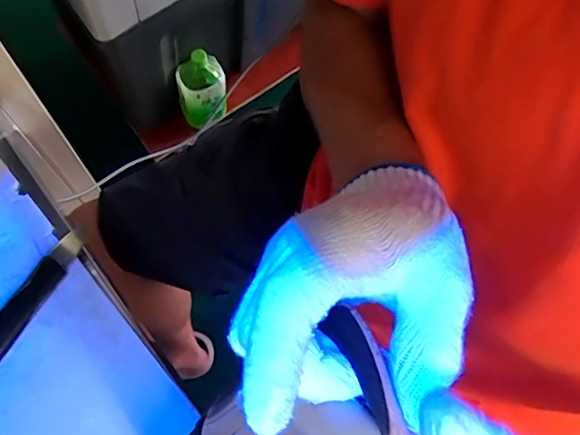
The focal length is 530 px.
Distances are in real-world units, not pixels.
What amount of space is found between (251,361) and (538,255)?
0.532ft

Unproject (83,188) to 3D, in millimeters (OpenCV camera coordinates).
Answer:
(-304, -43, 752)

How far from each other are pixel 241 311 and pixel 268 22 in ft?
3.022

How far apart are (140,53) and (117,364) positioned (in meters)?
0.623

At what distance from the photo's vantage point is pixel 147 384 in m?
0.418

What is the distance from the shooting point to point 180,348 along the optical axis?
967 mm

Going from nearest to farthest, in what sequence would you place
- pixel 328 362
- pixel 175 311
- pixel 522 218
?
1. pixel 328 362
2. pixel 522 218
3. pixel 175 311

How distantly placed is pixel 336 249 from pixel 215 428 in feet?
0.568

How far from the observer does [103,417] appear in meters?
0.407

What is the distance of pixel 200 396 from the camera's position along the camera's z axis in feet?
3.530

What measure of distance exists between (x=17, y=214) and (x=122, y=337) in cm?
14.7

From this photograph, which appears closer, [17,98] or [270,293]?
[270,293]

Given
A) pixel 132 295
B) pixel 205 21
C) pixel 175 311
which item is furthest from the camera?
pixel 205 21

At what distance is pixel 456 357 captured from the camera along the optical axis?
0.237 m

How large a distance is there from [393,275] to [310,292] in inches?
1.93

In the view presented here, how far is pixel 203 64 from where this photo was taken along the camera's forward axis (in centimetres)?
99.0

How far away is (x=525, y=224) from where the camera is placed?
0.281 m

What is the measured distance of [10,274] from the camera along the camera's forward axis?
430 millimetres

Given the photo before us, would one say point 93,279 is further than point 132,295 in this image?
No

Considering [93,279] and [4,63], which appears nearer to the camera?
[93,279]

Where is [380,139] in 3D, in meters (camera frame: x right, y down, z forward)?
(0.057, -0.050, 0.345)

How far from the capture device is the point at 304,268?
0.718 feet

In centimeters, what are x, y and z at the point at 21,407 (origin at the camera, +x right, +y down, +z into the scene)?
(-21.4, 15.2, 40.2)
